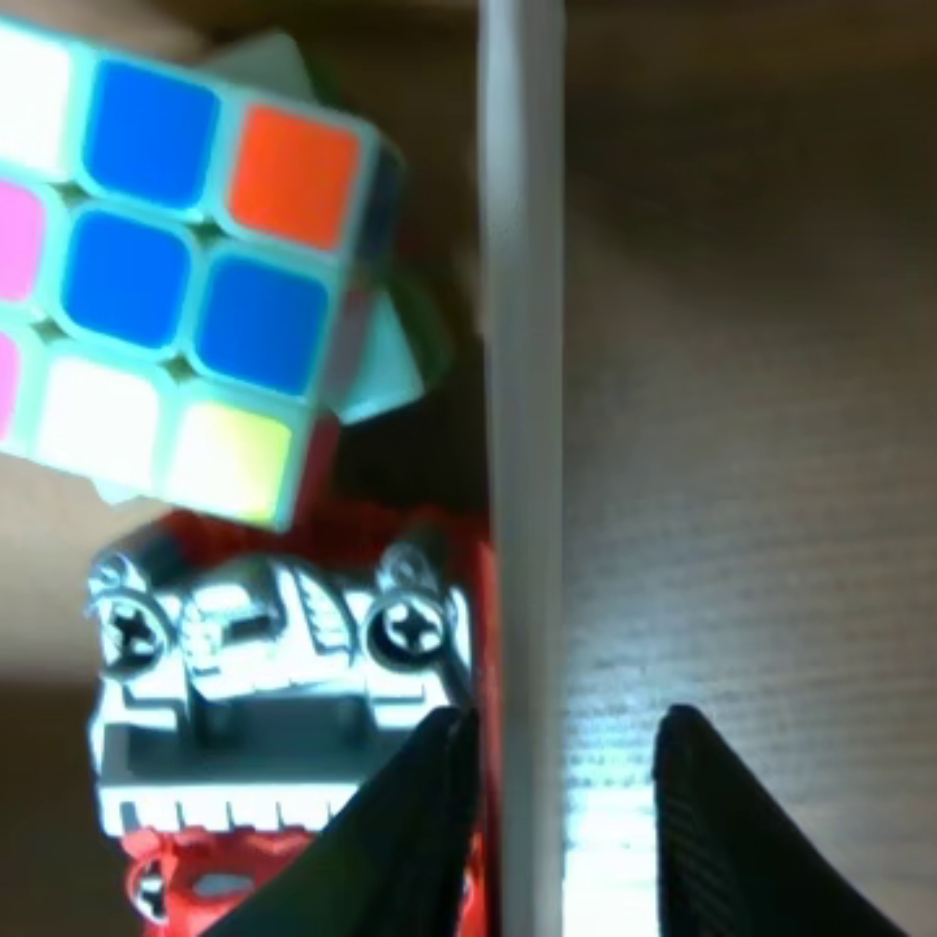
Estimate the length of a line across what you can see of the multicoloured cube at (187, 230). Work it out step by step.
True span ≈ 5.6 cm
Opposite edges: (157, 495), (206, 71)
Span in pixels = √((206 - 157)² + (495 - 71)²) = 427 px
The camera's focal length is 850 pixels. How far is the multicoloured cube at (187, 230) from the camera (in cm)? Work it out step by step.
Distance from the camera = focal length × true span / span in pixels = 850 × 5.6 / 427 = 11.1 cm
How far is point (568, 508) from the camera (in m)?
0.172
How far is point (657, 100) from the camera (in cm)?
15.7
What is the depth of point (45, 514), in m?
0.177
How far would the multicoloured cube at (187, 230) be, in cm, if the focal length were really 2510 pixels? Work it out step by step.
Distance from the camera = focal length × true span / span in pixels = 2510 × 5.6 / 427 = 32.9 cm
